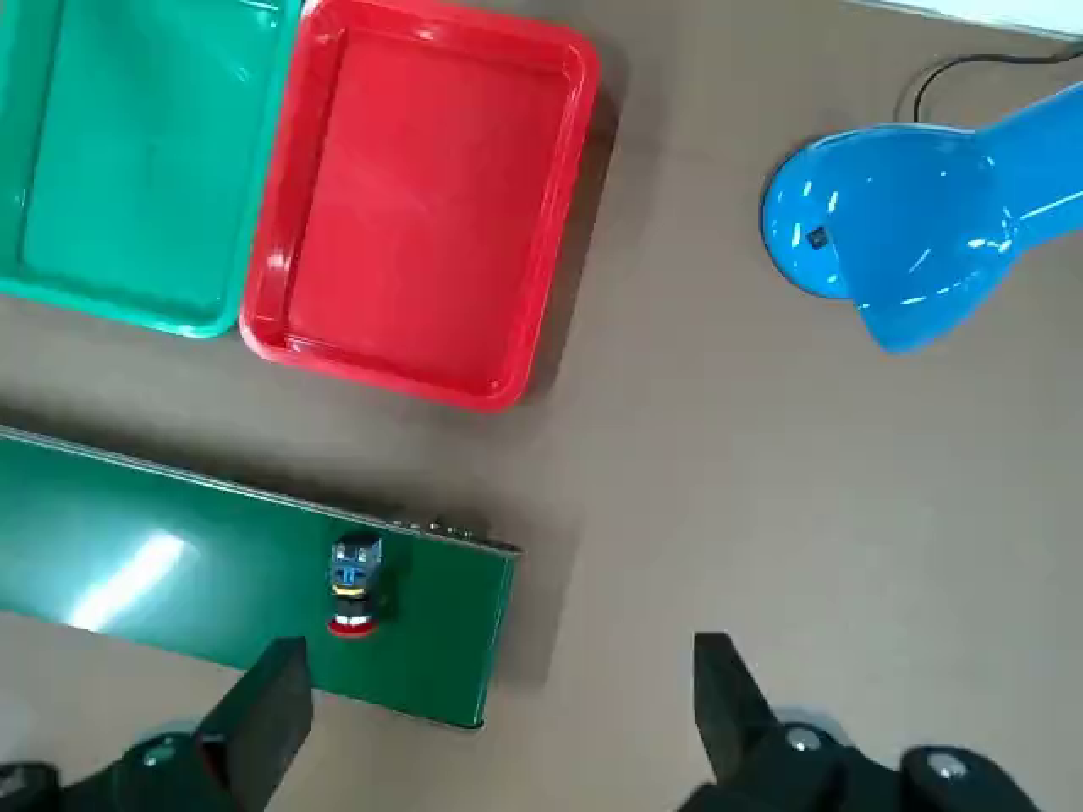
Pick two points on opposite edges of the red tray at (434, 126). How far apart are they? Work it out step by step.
True size ≈ 26.0 cm
Opposite edges: (272, 162), (562, 229)
Size in pixels = √((562 − 272)² + (229 − 162)²) = 298 px
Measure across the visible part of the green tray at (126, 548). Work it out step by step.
True size ≈ 15.3 cm
Opposite edges: (221, 662), (260, 492)
Size in pixels = √((260 − 221)² + (662 − 492)²) = 174 px
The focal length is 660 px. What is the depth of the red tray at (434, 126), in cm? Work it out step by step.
Depth = focal length × true size ÷ size in pixels = 660 × 26.0 ÷ 298 = 57.6 cm
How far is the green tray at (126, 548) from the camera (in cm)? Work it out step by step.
Depth = focal length × true size ÷ size in pixels = 660 × 15.3 ÷ 174 = 58.0 cm
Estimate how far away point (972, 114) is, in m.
0.56
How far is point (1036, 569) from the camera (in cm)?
58.0
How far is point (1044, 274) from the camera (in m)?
0.56
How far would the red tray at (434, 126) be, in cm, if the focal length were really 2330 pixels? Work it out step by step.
Depth = focal length × true size ÷ size in pixels = 2330 × 26.0 ÷ 298 = 203.3 cm
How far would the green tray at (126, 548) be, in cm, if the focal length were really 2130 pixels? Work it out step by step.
Depth = focal length × true size ÷ size in pixels = 2130 × 15.3 ÷ 174 = 187.3 cm
